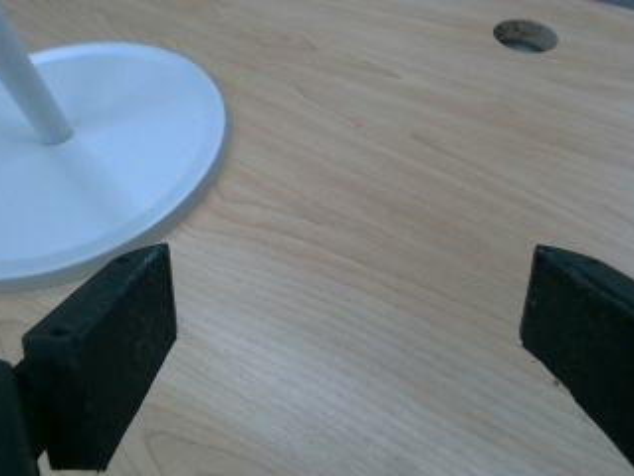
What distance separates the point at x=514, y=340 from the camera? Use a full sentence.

The camera is separated from the point at x=514, y=340 by 194 mm.

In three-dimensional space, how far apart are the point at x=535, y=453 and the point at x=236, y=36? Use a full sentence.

A straight line from the point at x=535, y=453 to the point at x=236, y=36 would be 337 mm long.

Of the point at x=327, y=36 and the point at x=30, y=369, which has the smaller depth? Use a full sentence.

Of the point at x=327, y=36 and the point at x=30, y=369, nearest the camera position is the point at x=30, y=369.

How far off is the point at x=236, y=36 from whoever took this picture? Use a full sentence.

Along the camera's viewing axis, the point at x=236, y=36 is 344 mm out.

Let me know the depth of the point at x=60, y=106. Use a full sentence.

The camera sees the point at x=60, y=106 at a depth of 279 mm.

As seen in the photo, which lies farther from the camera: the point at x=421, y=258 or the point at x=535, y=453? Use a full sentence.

Between the point at x=421, y=258 and the point at x=535, y=453, the more distant from the lens is the point at x=421, y=258.

